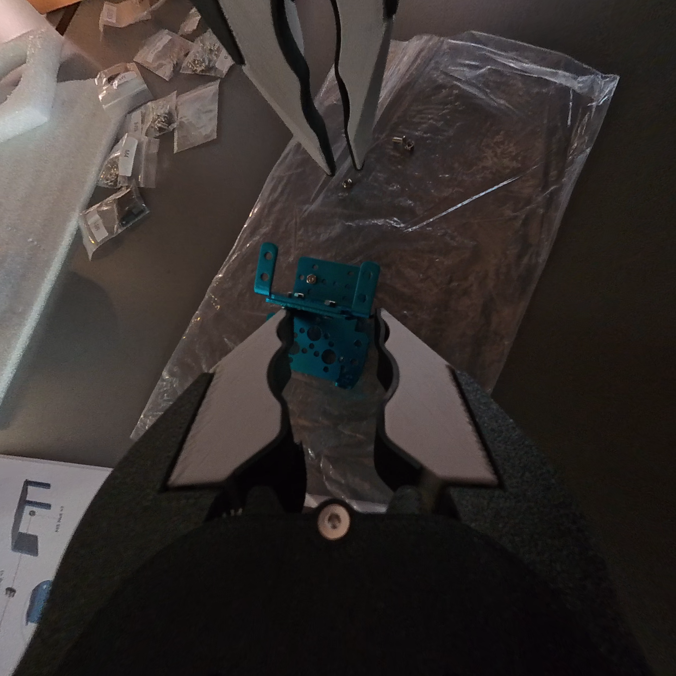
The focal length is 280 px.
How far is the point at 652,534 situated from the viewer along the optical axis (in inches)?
4.39

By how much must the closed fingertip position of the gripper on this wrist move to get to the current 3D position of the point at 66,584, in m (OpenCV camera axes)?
(-0.045, 0.055, -0.106)

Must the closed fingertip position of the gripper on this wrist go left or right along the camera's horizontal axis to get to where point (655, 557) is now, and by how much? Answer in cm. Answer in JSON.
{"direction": "right", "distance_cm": 12.3}

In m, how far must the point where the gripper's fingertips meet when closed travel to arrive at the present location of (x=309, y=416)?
0.06

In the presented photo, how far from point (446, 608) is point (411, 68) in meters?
0.27

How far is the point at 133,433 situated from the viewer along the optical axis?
0.578ft

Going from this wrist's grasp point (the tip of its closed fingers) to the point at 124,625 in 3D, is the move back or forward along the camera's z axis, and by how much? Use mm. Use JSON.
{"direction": "back", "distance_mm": 113}

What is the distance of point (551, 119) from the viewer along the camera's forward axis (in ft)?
0.52

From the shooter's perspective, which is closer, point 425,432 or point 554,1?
point 425,432

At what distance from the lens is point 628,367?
0.12 meters

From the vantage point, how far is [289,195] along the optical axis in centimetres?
18.9

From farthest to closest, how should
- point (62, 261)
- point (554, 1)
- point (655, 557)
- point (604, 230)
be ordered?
1. point (62, 261)
2. point (554, 1)
3. point (604, 230)
4. point (655, 557)

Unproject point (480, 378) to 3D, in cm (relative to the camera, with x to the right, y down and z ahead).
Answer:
(6.9, 2.0, 13.8)

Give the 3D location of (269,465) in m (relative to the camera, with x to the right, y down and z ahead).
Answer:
(-0.017, 0.031, 0.068)

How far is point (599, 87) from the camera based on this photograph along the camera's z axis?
0.511ft

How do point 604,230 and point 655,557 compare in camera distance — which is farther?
point 604,230

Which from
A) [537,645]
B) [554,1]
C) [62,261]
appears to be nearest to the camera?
[537,645]

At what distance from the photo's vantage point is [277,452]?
0.07 m

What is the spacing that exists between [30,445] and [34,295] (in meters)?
0.11

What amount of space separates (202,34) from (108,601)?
37.7 centimetres

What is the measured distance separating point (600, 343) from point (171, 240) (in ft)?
0.86

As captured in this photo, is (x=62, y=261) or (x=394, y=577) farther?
(x=62, y=261)

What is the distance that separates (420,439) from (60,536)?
0.765 feet

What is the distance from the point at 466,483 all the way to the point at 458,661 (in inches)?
1.16

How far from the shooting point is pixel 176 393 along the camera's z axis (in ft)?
0.57

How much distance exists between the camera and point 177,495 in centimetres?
5.9

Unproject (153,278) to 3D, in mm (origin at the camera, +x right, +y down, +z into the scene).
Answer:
(-131, -42, 201)
